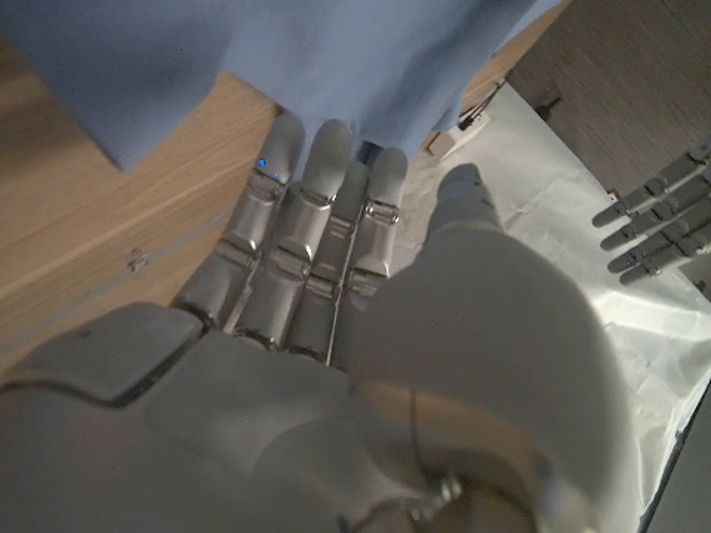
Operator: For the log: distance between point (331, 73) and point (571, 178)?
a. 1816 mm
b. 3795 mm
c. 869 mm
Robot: c
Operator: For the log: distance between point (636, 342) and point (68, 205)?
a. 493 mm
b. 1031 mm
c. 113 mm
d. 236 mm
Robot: b
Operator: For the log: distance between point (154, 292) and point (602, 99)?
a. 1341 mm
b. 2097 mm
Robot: b
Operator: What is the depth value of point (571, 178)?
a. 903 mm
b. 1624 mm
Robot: a
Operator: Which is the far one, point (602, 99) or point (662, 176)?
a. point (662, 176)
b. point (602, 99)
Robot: b
